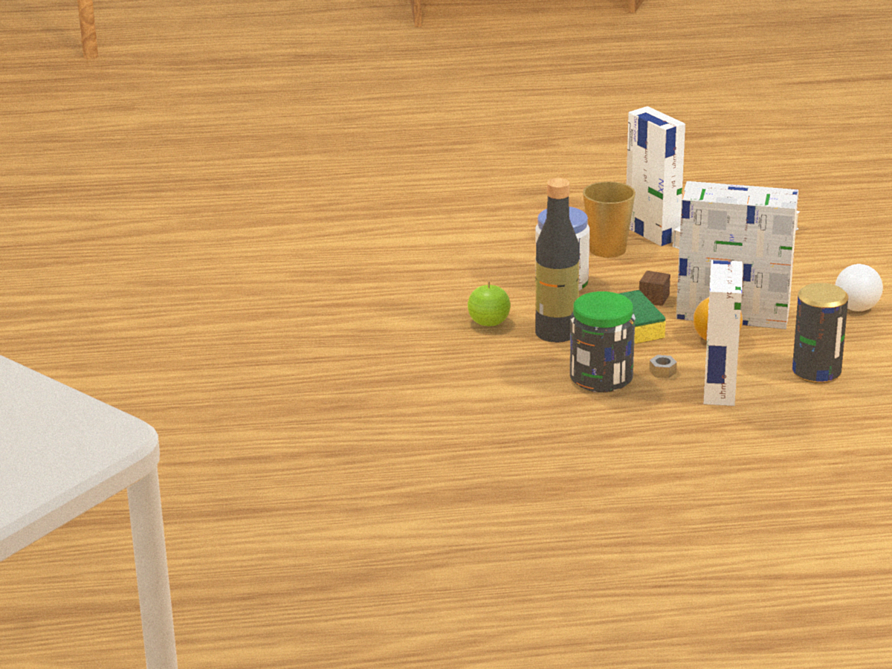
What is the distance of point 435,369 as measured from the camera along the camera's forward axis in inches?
106.99

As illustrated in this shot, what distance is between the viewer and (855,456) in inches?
98.73

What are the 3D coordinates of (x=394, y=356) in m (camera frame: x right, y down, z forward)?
(-0.071, 0.030, 2.750)

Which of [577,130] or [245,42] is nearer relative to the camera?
[577,130]

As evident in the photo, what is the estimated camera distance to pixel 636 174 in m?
3.032

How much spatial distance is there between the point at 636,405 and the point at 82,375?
75.6 cm

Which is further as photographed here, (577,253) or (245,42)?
(245,42)

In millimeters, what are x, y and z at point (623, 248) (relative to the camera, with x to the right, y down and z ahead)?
(268, -130, 3007)

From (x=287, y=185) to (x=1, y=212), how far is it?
1.506 feet

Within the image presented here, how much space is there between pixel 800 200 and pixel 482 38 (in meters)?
0.903

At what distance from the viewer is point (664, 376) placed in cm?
268.5

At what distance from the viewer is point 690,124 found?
135.82 inches

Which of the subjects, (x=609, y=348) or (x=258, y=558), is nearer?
(x=258, y=558)

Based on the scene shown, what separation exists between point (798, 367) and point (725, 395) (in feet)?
0.412

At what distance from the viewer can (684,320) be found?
2.828 m

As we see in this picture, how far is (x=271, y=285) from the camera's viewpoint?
2.942 meters

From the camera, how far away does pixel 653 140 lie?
117.09 inches
